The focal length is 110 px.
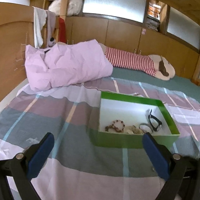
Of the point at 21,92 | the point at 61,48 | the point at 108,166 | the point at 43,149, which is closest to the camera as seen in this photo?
the point at 43,149

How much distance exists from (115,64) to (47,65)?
2.079 feet

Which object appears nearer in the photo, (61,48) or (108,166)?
(108,166)

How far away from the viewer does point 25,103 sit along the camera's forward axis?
0.409 meters

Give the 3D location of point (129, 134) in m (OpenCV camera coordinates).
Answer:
(0.075, 0.089, 0.274)

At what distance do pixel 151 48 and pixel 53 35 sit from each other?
1.069 m

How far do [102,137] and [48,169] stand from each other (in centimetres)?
16.8

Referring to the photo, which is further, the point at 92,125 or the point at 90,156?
the point at 92,125

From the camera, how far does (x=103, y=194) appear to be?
0.190 meters

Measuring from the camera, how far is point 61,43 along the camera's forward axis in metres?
0.889

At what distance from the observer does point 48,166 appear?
0.743 feet

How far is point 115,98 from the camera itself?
450mm

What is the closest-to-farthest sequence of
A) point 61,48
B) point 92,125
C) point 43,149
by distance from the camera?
point 43,149 < point 92,125 < point 61,48

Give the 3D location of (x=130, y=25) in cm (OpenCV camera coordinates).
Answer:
(34.1, -81.4, 98.9)

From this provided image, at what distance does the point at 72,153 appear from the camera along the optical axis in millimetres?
274

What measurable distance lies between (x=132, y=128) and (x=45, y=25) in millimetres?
827

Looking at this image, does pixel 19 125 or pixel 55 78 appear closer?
pixel 19 125

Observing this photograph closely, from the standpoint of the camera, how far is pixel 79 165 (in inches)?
9.84

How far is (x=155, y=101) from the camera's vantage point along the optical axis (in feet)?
1.480

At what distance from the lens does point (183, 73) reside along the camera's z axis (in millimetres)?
1266

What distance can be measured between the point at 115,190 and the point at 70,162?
0.450 ft

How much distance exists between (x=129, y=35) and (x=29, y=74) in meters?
1.070

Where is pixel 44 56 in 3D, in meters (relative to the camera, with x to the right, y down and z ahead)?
(-0.317, -0.252, 0.547)
